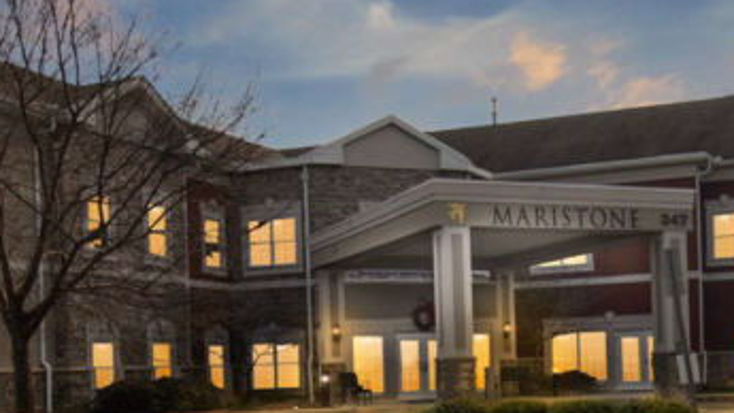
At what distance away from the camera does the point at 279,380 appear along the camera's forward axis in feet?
115

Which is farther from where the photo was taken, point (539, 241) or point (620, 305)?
point (620, 305)

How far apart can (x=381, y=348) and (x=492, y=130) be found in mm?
13615

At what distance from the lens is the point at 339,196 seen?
3488 cm

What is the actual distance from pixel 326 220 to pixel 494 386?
863 cm

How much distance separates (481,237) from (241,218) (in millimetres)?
12964

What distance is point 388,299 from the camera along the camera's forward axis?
3438 cm

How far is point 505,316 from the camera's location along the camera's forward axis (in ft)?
109

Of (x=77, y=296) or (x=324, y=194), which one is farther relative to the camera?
(x=324, y=194)

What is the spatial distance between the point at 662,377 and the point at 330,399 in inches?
463

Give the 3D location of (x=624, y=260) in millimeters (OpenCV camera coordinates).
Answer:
(8755, 1840, 37163)

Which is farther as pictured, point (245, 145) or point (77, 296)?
point (77, 296)

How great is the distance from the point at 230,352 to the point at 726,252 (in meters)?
16.5

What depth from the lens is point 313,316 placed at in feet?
113

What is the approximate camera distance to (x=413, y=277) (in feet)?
112

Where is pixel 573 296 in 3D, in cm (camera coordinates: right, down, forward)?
(700, 306, 3706)

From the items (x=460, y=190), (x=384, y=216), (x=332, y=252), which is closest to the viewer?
(x=460, y=190)

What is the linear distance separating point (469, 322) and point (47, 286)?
11855mm

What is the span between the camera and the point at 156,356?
33.1m

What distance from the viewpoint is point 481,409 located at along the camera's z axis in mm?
16393

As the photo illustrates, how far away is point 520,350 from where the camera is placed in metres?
37.2

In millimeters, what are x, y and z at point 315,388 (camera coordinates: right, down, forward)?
(-1538, 5524, 33462)

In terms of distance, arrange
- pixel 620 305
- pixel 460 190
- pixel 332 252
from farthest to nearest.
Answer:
pixel 620 305 → pixel 332 252 → pixel 460 190
